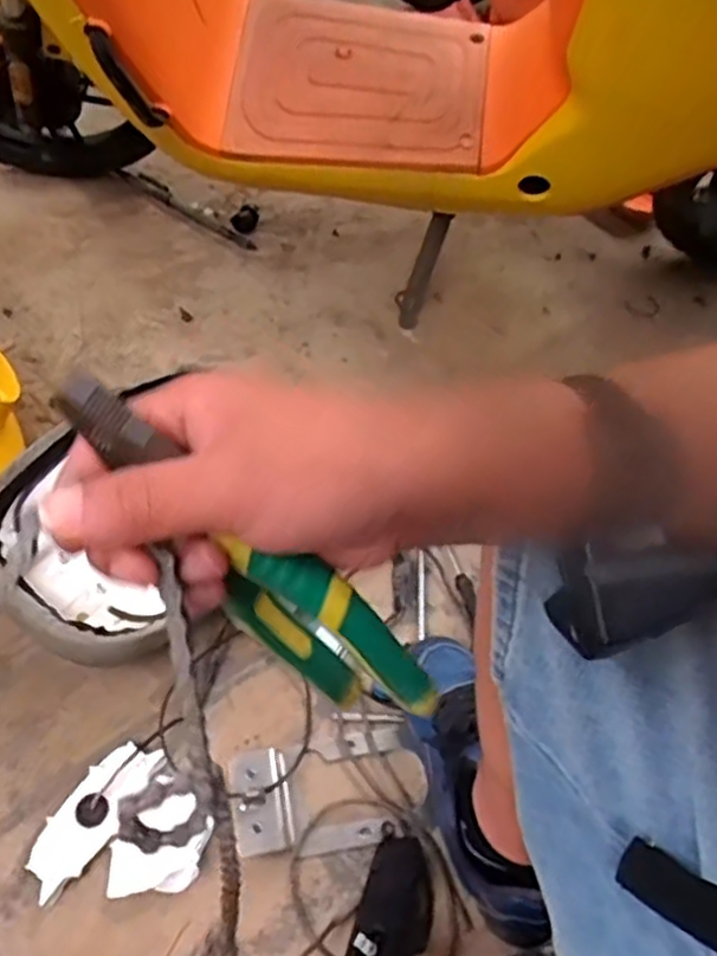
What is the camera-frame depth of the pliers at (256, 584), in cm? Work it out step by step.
Edges: (55, 404), (436, 708)
Actual size across the line of sight: about 18.8 cm
Size in pixels = sqrt((436 - 55)^2 + (708 - 404)^2) = 487 px
Focal length: about 770 px
Distance from the camera = focal length * actual size / size in pixels = 770 * 18.8 / 487 = 29.7 cm
